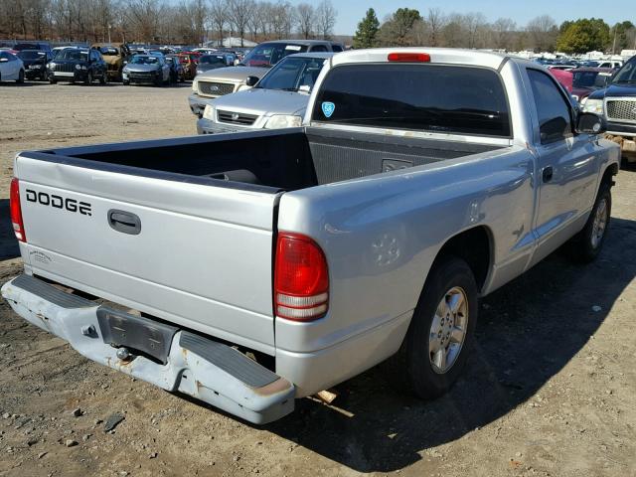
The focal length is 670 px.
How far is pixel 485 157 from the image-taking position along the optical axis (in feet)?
13.0

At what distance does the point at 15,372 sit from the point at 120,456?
1151mm

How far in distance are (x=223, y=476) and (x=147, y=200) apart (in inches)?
53.3

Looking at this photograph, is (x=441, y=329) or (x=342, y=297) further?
(x=441, y=329)

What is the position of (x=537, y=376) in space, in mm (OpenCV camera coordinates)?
(1406, 883, 4277)

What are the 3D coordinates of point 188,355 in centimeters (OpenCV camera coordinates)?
(-57, 51, 291)

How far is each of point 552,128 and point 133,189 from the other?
3.16m

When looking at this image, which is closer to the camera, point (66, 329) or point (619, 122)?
point (66, 329)

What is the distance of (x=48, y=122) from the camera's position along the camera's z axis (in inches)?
632

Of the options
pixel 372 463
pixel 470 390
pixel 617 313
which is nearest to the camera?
pixel 372 463

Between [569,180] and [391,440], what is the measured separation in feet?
8.81

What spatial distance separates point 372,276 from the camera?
294 centimetres

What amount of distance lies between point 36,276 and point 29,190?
20.1 inches

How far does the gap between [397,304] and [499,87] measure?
2.03 m

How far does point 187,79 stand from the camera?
40.9m

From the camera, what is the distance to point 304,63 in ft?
37.7

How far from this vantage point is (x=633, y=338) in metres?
4.92

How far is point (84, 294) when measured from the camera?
3.69 meters

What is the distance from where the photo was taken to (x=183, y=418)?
3.65m

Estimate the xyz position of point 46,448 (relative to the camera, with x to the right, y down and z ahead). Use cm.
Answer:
(-136, 105, 332)

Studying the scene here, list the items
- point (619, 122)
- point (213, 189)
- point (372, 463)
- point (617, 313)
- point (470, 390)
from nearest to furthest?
point (213, 189) → point (372, 463) → point (470, 390) → point (617, 313) → point (619, 122)

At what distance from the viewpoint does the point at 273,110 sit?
32.7ft

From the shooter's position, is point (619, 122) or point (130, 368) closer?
point (130, 368)
